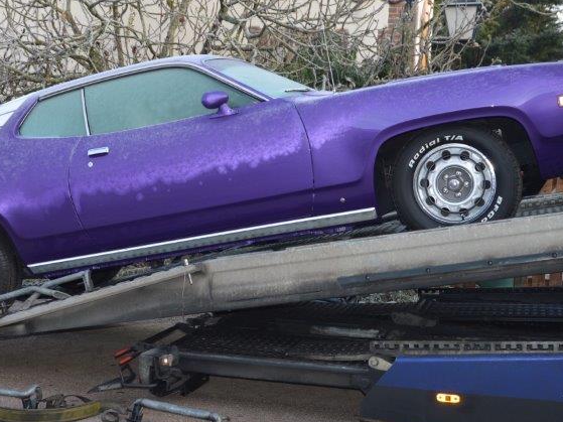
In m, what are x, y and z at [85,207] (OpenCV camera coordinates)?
(-1.09, -0.02, 5.42)

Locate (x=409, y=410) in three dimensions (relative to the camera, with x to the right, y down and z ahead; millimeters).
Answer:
(561, 877, 4419)

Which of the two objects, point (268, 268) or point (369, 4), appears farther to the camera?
point (369, 4)

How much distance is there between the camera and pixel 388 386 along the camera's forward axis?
14.6 feet

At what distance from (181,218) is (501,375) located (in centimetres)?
188

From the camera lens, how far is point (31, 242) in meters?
5.58

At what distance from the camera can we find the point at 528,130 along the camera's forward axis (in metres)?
4.81

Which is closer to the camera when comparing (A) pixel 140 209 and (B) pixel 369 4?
(A) pixel 140 209

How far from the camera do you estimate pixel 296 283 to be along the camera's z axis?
15.7 feet

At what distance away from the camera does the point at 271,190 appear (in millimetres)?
5085

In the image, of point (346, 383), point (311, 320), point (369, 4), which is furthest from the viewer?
point (369, 4)

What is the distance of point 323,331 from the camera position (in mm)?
5416

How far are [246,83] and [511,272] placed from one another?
1.88m

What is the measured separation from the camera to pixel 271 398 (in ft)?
18.6

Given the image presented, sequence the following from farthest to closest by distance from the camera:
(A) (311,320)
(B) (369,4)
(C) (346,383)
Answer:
(B) (369,4), (A) (311,320), (C) (346,383)

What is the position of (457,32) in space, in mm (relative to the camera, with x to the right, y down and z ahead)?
(1924, -1951, 10860)

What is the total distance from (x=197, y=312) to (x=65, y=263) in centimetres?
100

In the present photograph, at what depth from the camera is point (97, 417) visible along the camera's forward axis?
5005 millimetres

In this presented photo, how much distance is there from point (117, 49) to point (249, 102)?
5765mm

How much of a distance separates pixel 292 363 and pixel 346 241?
2.23 ft

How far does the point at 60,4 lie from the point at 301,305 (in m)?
10.3

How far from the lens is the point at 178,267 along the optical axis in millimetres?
4982
